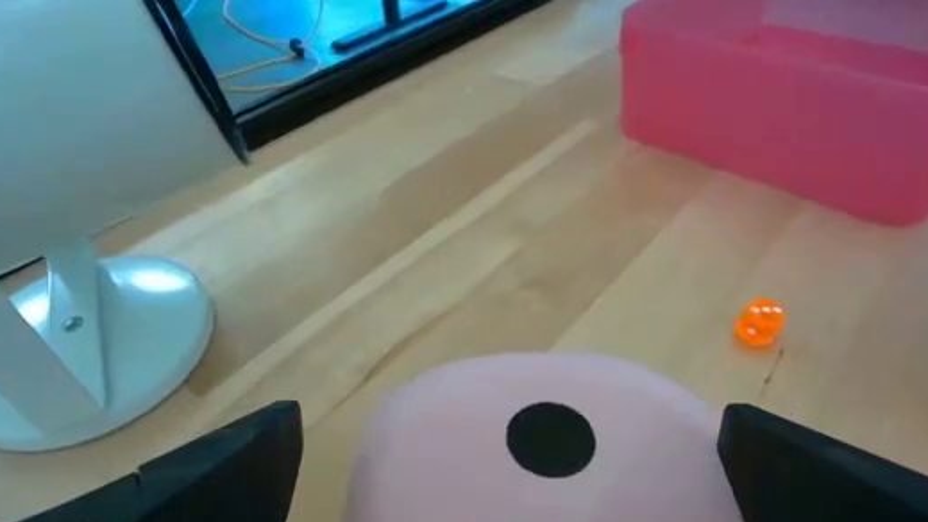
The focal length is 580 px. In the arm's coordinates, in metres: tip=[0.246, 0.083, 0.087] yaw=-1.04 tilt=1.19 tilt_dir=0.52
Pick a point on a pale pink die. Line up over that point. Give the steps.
Pale pink die: at (564, 501)
Where the gripper would land: (505, 428)
Gap right in the image ≈ 0.008 m
Gap up in the image ≈ -0.016 m
Image right, in the arm's axes = (cos(yaw), sin(yaw)) = (cos(-1.04), sin(-1.04)) = (0.506, -0.862)
Image up, in the arm's axes = (-sin(yaw), cos(yaw)) = (0.862, 0.506)
Move = gap right · image right + gap up · image up = 0.008 · (0.506, -0.862) + (-0.016) · (0.862, 0.506) = (-0.010, -0.015) m
New position = tip + move = (0.246, 0.083) + (-0.010, -0.015) = (0.236, 0.068) m
Distance to move = √((-0.010)² + (-0.015)²) = 0.018 m
Lined up already (within 0.02 m)? 0.018 < 0.02, so yes
